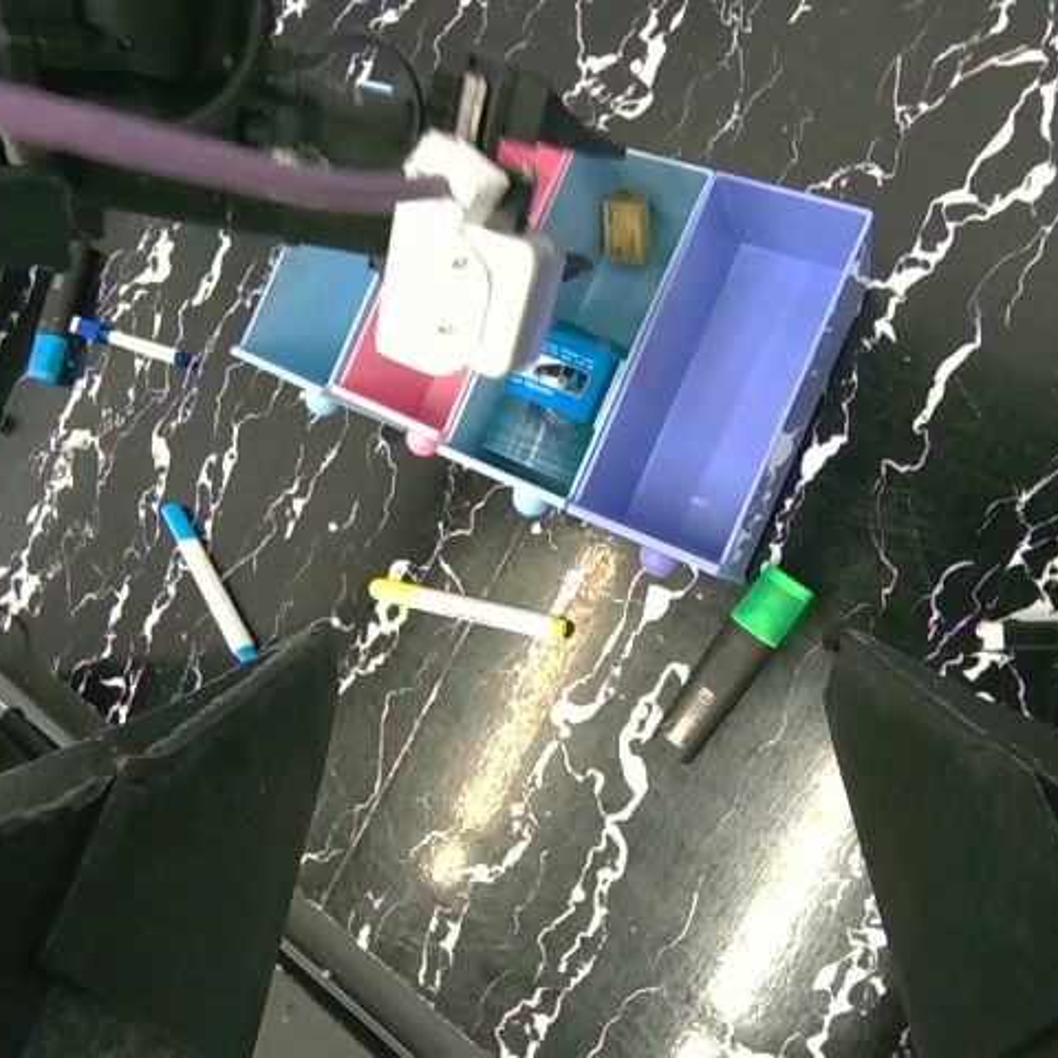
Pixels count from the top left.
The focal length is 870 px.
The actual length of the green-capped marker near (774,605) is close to 99 millimetres.
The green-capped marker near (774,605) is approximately 25 millimetres in width.
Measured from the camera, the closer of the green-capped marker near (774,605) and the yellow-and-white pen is the green-capped marker.
